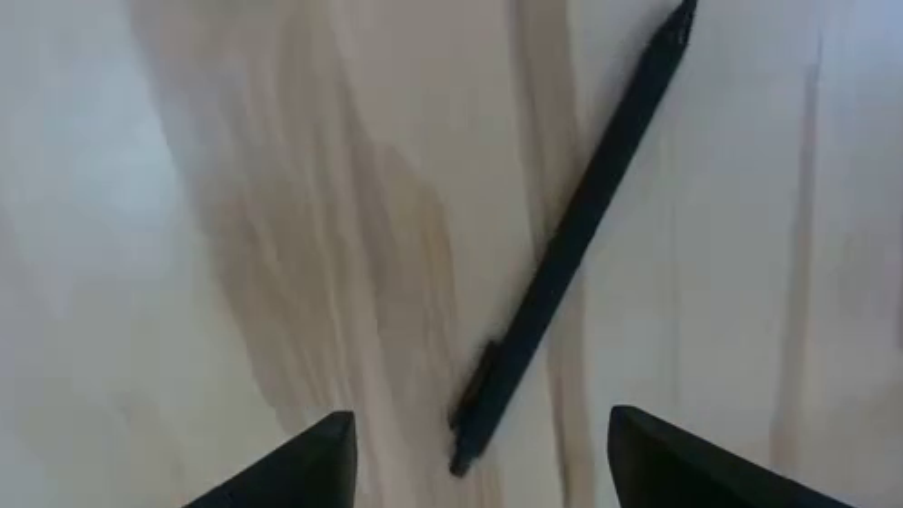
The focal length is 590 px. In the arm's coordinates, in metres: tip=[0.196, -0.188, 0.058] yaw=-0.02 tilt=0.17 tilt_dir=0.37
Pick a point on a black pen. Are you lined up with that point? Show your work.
Black pen: pixel (506, 354)
Spot straight below the gripper: (427, 336)
Gap right in the image: about 0.023 m
Gap up in the image: about -0.006 m
Image right, in the arm's axes = (cos(yaw), sin(yaw)) = (cos(-0.02), sin(-0.02)) = (1.000, -0.020)
Image up, in the arm's axes = (-sin(yaw), cos(yaw)) = (0.020, 1.000)
Move = gap right * image right + gap up * image up = 0.023 * (1.000, -0.020) + (-0.006) * (0.020, 1.000) = (0.023, -0.006) m
Goal = tip + move = (0.196, -0.188) + (0.023, -0.006) = (0.219, -0.194) m
Distance to move = sqrt(0.023^2 + (-0.006)^2) = 0.024 m
Lined up (within 0.02 m)? 0.024 >= 0.02, so no
